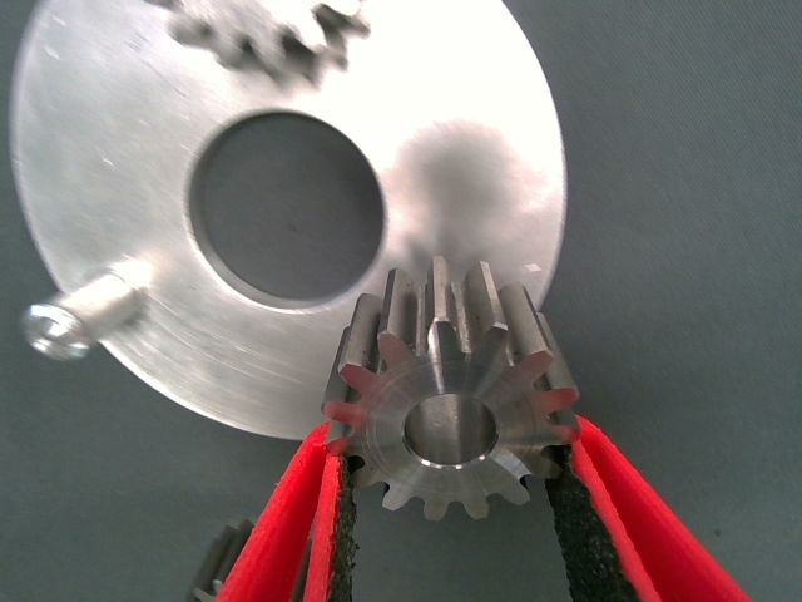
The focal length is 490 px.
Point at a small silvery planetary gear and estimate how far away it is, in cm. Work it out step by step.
Pixel: (453, 391)
Opposite edges: (330, 443), (554, 344)
Size in pixels = √((554 - 330)² + (443 - 344)²) = 245 px
True size ≈ 4.0 cm
Distance from the camera = focal length · true size / size in pixels = 490 · 4.0 / 245 = 8.0 cm
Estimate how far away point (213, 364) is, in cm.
14.0
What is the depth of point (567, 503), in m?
0.081
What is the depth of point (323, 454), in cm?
8.2
